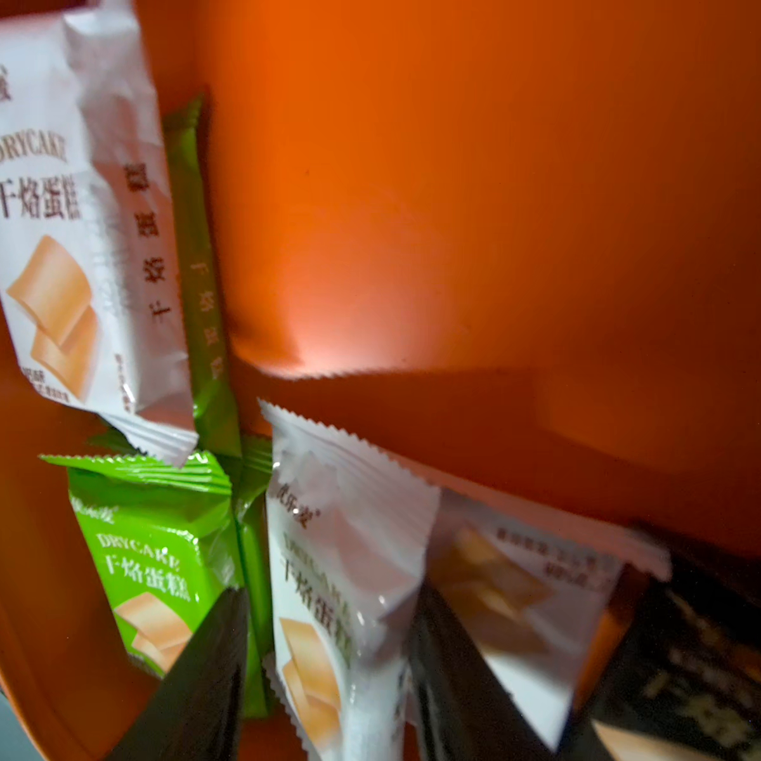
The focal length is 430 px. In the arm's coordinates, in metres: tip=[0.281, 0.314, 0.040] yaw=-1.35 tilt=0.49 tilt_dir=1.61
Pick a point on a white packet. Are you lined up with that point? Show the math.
White packet: pixel (48, 93)
Going straight down, the gripper lands at: (324, 617)
Error right in the image ≈ -0.049 m
Error up in the image ≈ 0.097 m
Image right, in the arm's axes = (cos(yaw), sin(yaw)) = (cos(-1.35), sin(-1.35)) = (0.219, -0.976)
Image up, in the arm's axes = (-sin(yaw), cos(yaw)) = (0.976, 0.219)
Move = error right × image right + error up × image up = -0.049 × (0.219, -0.976) + 0.097 × (0.976, 0.219) = (0.084, 0.069) m
New position = tip + move = (0.281, 0.314) + (0.084, 0.069) = (0.365, 0.383) m
Length of the move = √(0.084² + 0.069²) = 0.109 m
Lined up (within 0.02 m)? 0.109 ≥ 0.02, so no
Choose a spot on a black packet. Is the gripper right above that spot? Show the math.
Black packet: pixel (750, 672)
Going straight down, the gripper lands at: (324, 617)
Error right in the image ≈ 0.072 m
Error up in the image ≈ 0.012 m, ignoring height (the point only appears below the landing spot because of the viewpoint)
Image right, in the arm's axes = (cos(yaw), sin(yaw)) = (cos(-1.35), sin(-1.35)) = (0.219, -0.976)
Image up, in the arm's axes = (-sin(yaw), cos(yaw)) = (0.976, 0.219)
Move = error right × image right + error up × image up = 0.072 × (0.219, -0.976) + 0.012 × (0.976, 0.219) = (0.027, -0.068) m
New position = tip + move = (0.281, 0.314) + (0.027, -0.068) = (0.308, 0.246) m
Length of the move = √(0.027² + (-0.068)²) = 0.073 m
Lined up (within 0.02 m)? 0.073 ≥ 0.02, so no
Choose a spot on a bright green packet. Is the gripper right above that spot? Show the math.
Bright green packet: pixel (154, 513)
Going straight down, the gripper lands at: (324, 617)
Error right in the image ≈ -0.044 m
Error up in the image ≈ 0.013 m
Image right, in the arm's axes = (cos(yaw), sin(yaw)) = (cos(-1.35), sin(-1.35)) = (0.219, -0.976)
Image up, in the arm's axes = (-sin(yaw), cos(yaw)) = (0.976, 0.219)
Move = error right × image right + error up × image up = -0.044 × (0.219, -0.976) + 0.013 × (0.976, 0.219) = (0.003, 0.046) m
New position = tip + move = (0.281, 0.314) + (0.003, 0.046) = (0.284, 0.360) m
Length of the move = √(0.003² + 0.046²) = 0.046 m
Lined up (within 0.02 m)? 0.046 ≥ 0.02, so no
